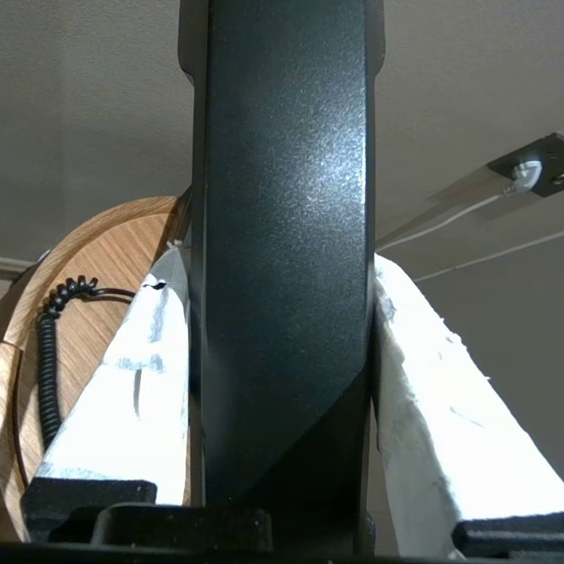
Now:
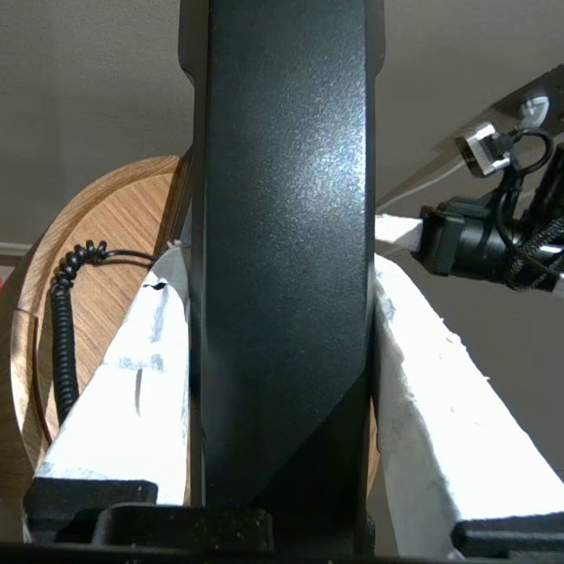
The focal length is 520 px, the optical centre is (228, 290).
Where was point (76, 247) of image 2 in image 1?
[68, 280]
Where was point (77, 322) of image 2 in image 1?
[62, 357]
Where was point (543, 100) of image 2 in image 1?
[536, 164]
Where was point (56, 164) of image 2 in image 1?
[58, 190]
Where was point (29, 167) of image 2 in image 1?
[31, 191]
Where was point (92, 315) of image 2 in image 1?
[76, 351]
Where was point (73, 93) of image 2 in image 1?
[79, 128]
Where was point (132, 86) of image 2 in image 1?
[136, 125]
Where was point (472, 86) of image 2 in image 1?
[468, 146]
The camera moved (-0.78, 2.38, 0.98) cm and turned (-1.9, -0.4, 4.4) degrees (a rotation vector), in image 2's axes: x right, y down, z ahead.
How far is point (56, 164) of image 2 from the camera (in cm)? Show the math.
In image 1: (58, 190)
Lens distortion: small
With the camera's turn undone = (58, 190) rotated by (1.9, 0.4, -4.4) degrees = (53, 186)
Shift in y = 186 - 164 = 22 px
Pixels from centre = 186 - 290 = -104 px
Depth = (focal length · move down - pixels from centre · move ahead) / shift = (520 · 2.38 - (-104) · 0.98) / 22 = (1237.6 - (-101.92)) / 22 = 1339.52 / 22 = 60.9 cm
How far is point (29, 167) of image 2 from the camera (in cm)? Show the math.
In image 1: (31, 191)
Lens distortion: small
With the camera's turn undone = (31, 191) rotated by (1.9, 0.4, -4.4) degrees = (26, 189)
Shift in y = 189 - 167 = 22 px
Pixels from centre = 189 - 290 = -101 px
Depth = (focal length · move down - pixels from centre · move ahead) / shift = (520 · 2.38 - (-101) · 0.98) / 22 = (1237.6 - (-98.98)) / 22 = 1336.58 / 22 = 60.8 cm
